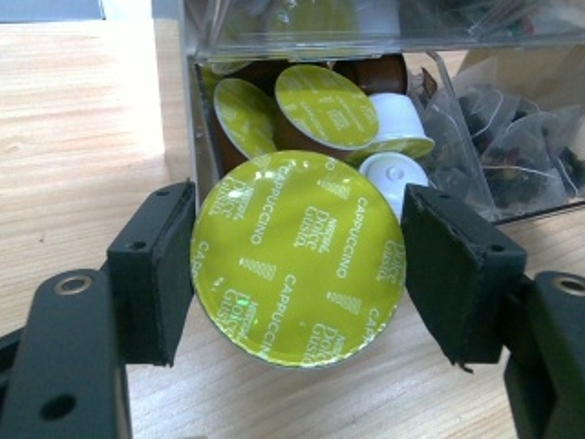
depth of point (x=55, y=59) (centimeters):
35.2
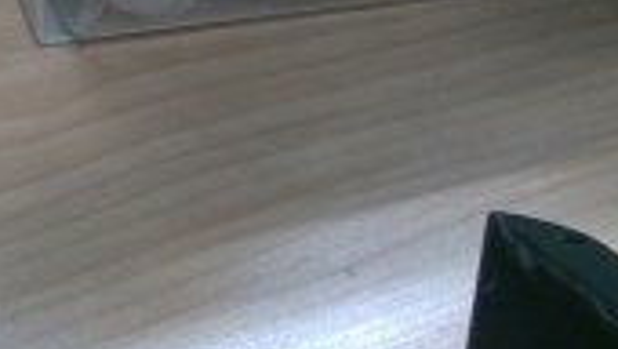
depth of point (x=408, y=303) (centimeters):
20.1
